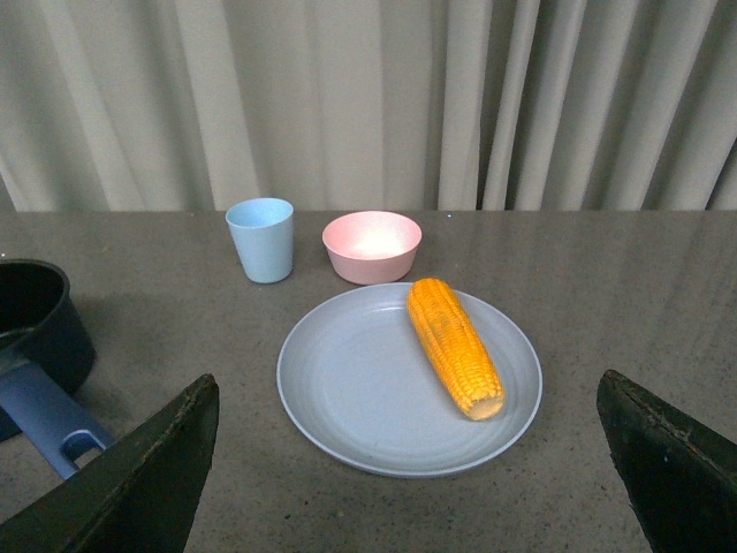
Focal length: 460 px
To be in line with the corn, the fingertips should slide 6.4 cm to the right.
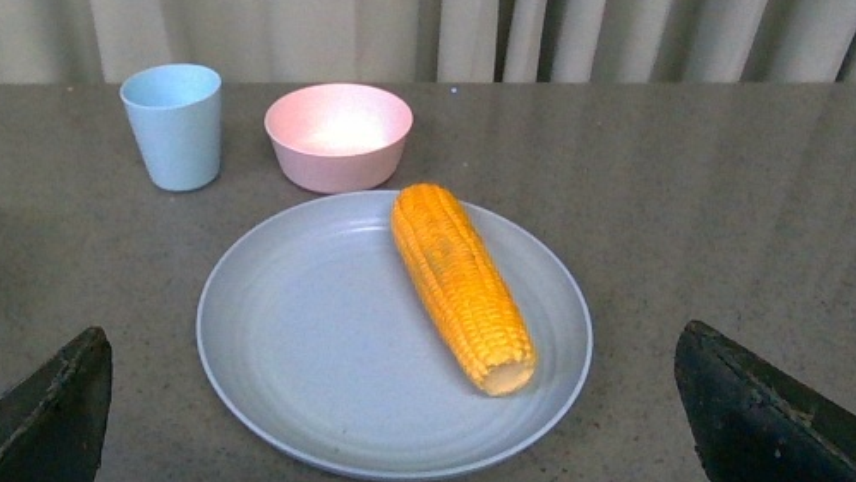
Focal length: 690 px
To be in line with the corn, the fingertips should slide 6.2 cm to the right.
